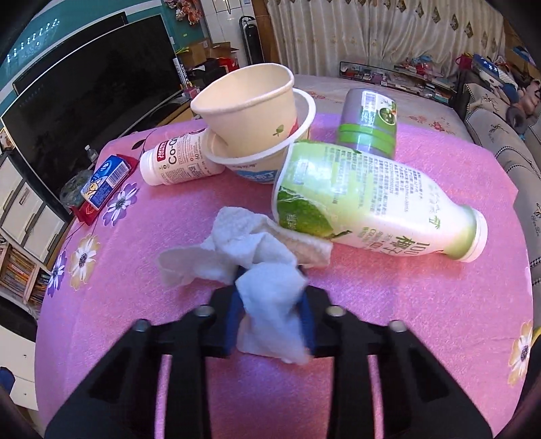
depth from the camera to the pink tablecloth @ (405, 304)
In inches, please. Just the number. 4.3
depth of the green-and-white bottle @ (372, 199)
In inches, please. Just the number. 3.9
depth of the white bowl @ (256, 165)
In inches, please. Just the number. 5.7
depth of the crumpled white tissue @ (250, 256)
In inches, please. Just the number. 4.2
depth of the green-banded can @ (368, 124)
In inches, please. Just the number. 5.1
